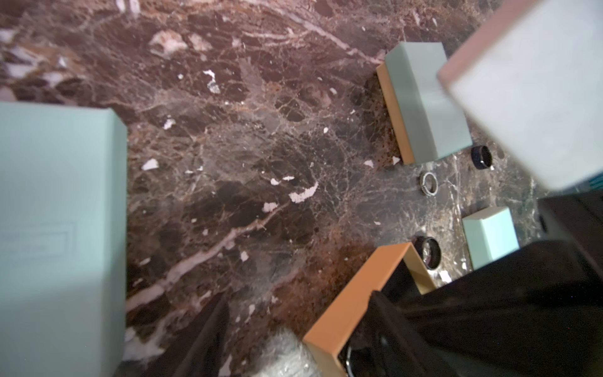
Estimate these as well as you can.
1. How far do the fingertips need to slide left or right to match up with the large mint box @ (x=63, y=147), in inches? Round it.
left by 3
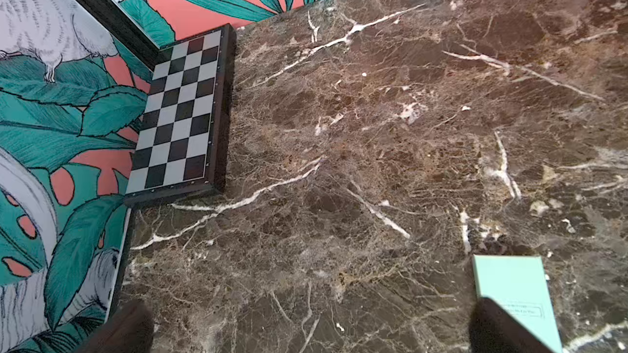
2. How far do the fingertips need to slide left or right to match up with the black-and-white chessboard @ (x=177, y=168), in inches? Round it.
left by 7
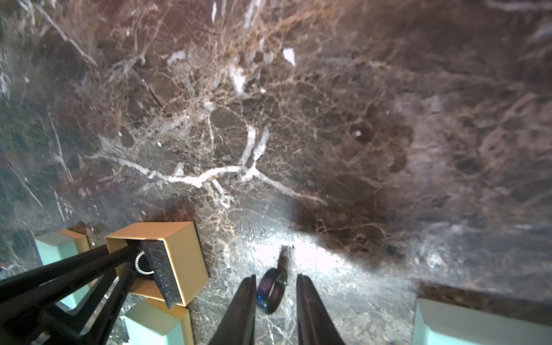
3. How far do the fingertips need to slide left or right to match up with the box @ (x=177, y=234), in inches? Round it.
left by 3
